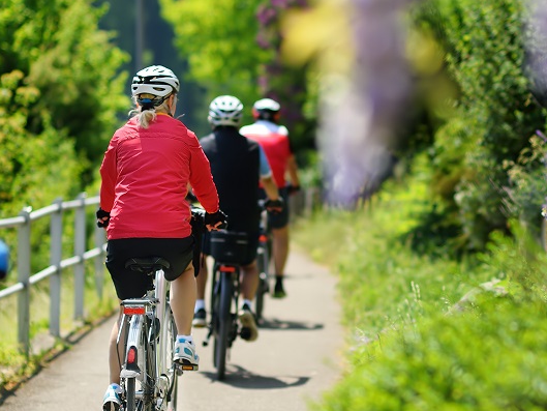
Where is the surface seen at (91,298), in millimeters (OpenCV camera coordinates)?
(-2087, 1067, 33378)

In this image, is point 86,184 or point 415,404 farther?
point 86,184

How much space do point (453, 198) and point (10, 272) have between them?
19.8 feet

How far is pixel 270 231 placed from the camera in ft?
100

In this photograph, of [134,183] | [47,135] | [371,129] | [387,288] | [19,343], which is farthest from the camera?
[47,135]

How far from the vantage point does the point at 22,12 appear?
57137 mm

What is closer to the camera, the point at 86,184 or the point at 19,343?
the point at 19,343

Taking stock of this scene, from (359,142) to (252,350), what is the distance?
18.7m

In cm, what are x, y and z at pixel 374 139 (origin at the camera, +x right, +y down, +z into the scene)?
(24, -16, 693)

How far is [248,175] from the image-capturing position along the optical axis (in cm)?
2189

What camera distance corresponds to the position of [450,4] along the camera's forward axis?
31365 mm

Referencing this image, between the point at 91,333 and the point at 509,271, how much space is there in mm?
14359

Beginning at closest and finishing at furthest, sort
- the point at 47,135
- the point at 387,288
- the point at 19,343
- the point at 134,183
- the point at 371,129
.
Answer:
the point at 371,129
the point at 134,183
the point at 19,343
the point at 387,288
the point at 47,135

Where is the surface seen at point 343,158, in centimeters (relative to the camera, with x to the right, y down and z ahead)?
(17, -11, 686)

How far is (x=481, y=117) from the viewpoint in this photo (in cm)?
2962

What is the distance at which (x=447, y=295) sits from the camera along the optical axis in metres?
23.1

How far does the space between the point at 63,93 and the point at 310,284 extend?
17377 mm

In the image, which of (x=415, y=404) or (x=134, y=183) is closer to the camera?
(x=415, y=404)

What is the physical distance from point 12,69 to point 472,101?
89.0 feet

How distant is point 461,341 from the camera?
818cm

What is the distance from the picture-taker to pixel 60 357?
24141mm

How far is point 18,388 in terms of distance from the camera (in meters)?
20.8

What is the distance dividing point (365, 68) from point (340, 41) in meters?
0.09
